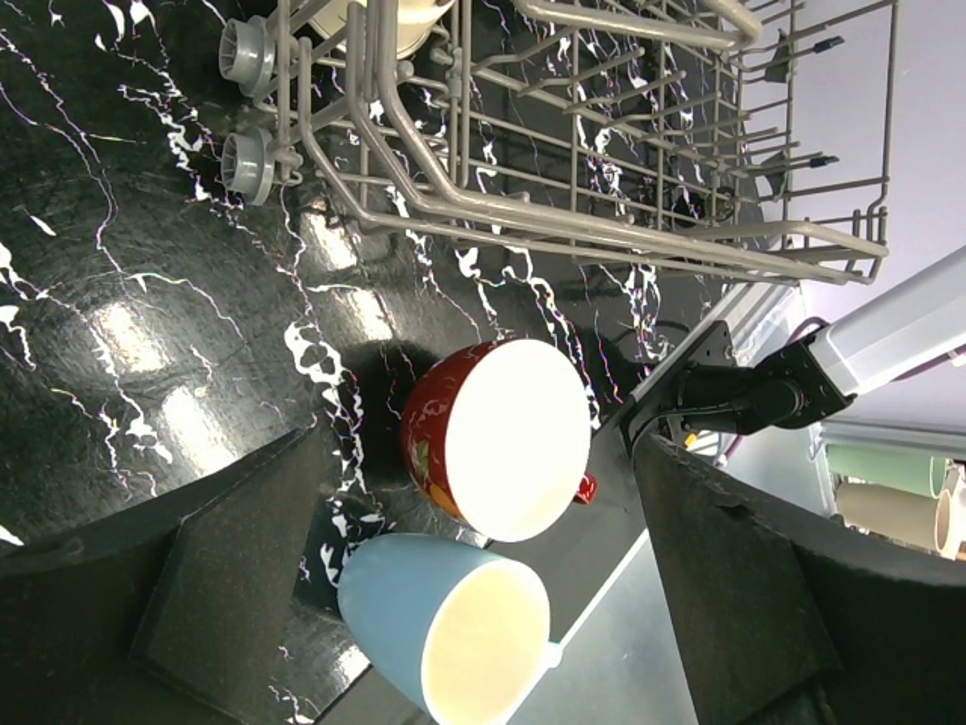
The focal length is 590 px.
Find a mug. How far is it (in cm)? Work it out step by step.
Location: (498, 416)
Endpoints: (487, 343), (507, 542)
Size in pixels = √((507 - 487)² + (542 - 343)²) = 200 px
Actual size ≈ 10.8 cm
Distance = focal length × actual size / size in pixels = 590 × 10.8 / 200 = 31.9 cm
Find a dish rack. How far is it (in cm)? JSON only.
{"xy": [672, 200], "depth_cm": 55.8}
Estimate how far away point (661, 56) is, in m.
0.514
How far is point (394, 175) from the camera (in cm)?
20.1
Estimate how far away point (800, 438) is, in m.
0.782
